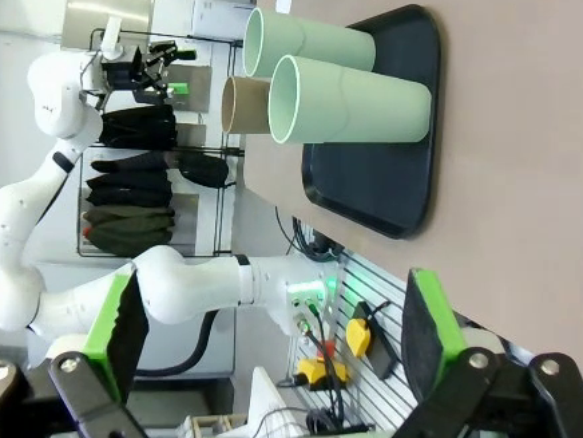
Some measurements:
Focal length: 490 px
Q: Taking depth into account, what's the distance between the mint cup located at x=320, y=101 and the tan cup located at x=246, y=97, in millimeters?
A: 234 mm
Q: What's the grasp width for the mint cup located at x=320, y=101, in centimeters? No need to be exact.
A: Close to 7 cm.
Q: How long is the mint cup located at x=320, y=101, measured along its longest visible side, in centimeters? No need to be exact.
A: Probably 17 cm.
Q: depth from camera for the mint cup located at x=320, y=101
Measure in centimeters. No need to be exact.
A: About 44 cm.
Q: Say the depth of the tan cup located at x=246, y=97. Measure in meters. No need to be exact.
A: I'd say 0.66 m.
